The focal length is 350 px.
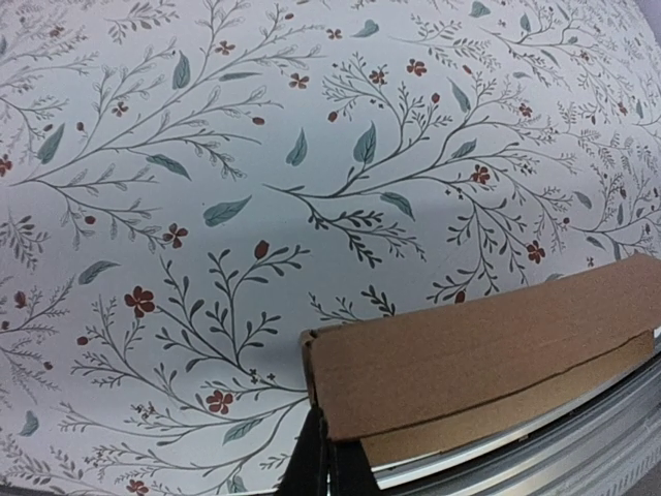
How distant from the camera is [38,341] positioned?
0.17 m

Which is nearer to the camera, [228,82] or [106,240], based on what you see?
[106,240]

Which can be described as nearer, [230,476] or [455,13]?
[230,476]

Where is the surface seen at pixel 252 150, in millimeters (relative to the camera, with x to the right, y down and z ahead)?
(-48, -59, 216)

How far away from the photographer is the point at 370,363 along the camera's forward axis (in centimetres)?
10.4

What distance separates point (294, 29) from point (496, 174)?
0.19 m

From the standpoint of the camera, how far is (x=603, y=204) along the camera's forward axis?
0.26 metres

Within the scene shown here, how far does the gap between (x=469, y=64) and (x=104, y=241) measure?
0.31m

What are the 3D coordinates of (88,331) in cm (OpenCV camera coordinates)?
(-15.1, 5.6, 18.3)

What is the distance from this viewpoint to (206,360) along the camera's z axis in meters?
0.19

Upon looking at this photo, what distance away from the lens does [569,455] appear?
0.721ft

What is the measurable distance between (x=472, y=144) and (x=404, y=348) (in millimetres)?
189

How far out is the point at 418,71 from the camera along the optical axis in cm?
24.4

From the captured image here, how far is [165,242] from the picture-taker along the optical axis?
199 mm

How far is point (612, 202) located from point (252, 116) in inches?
13.05

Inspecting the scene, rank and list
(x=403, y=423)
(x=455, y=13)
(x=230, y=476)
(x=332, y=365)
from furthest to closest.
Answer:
(x=455, y=13) → (x=230, y=476) → (x=332, y=365) → (x=403, y=423)

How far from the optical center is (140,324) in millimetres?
190
